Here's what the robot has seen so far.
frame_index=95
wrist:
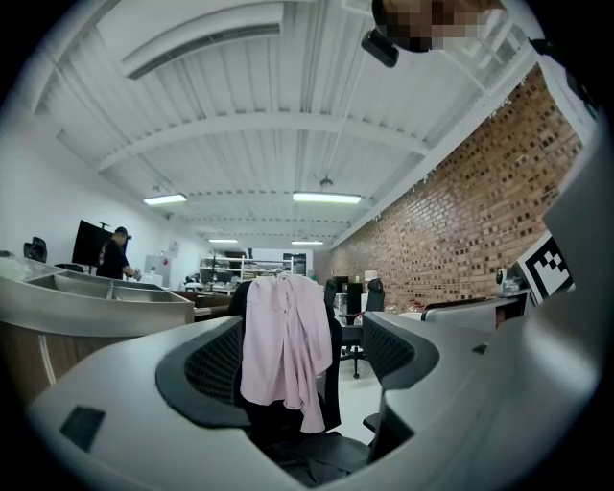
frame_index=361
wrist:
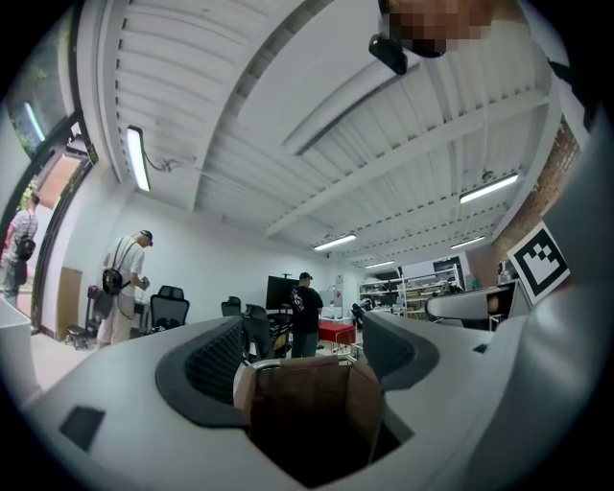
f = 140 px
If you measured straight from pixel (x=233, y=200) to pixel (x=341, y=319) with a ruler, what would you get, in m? Just about 3.65 m.
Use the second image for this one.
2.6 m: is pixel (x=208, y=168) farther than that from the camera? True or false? False.
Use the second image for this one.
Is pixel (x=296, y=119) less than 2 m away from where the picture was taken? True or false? True.
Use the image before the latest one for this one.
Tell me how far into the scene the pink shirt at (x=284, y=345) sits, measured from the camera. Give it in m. Roughly 0.38 m from the viewpoint.
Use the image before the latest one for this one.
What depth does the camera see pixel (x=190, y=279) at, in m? About 3.85 m.
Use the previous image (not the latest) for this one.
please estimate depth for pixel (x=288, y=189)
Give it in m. I'd say 2.91 m.
